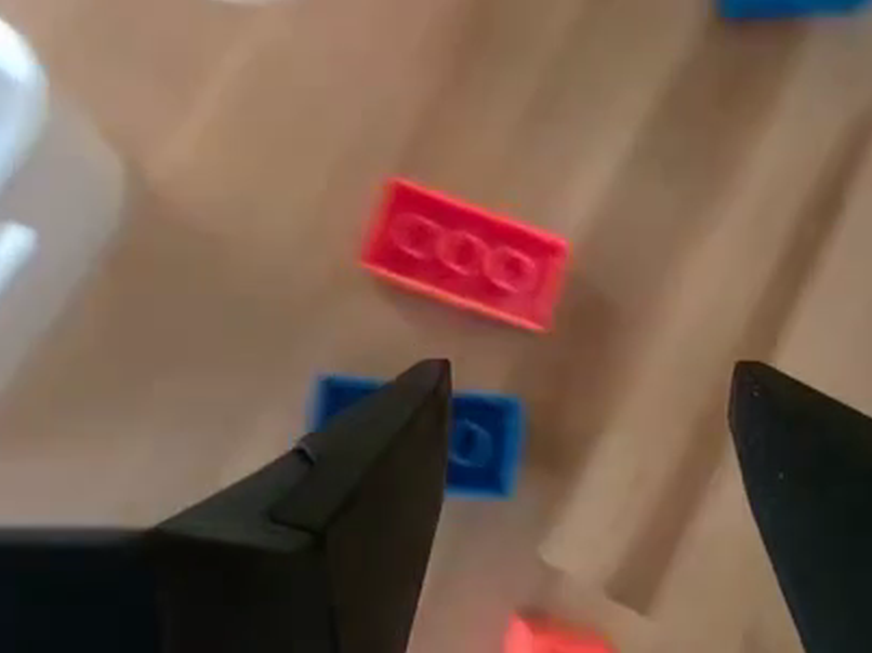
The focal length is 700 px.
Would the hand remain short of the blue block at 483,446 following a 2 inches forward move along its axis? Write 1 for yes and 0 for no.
1
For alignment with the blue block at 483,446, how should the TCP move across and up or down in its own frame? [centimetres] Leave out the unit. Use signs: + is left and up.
2.8, -7.2
